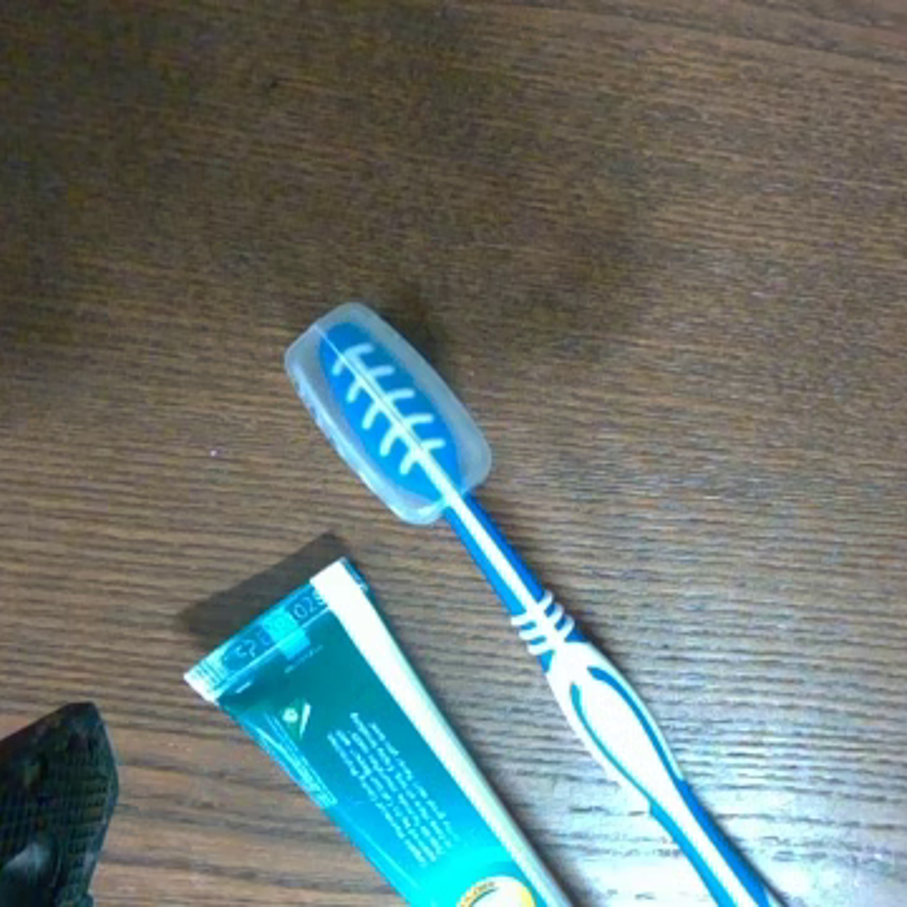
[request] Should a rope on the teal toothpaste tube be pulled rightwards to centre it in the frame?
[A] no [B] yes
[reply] B
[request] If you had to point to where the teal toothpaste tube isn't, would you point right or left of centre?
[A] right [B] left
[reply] A
